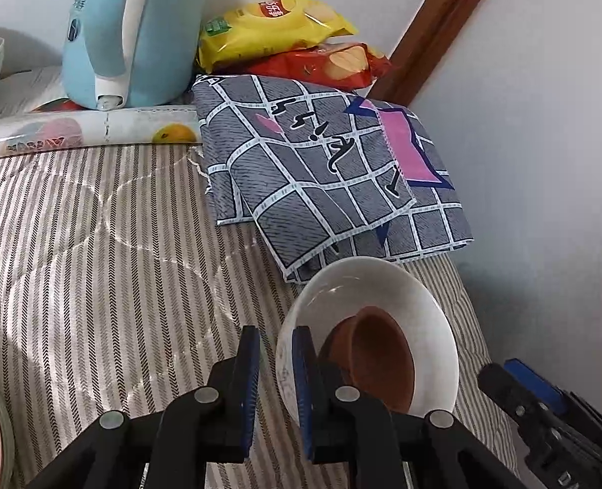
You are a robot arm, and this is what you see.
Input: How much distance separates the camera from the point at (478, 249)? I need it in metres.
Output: Close to 0.424 metres.
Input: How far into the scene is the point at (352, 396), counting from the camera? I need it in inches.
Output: I'd estimate 3.0 inches.
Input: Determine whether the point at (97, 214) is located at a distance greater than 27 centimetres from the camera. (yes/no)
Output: No.
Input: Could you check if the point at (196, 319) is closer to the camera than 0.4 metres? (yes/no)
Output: Yes.
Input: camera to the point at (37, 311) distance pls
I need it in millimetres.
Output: The point at (37, 311) sits about 137 millimetres away.
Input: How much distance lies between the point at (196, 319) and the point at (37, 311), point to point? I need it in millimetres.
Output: That's roughly 108 millimetres.
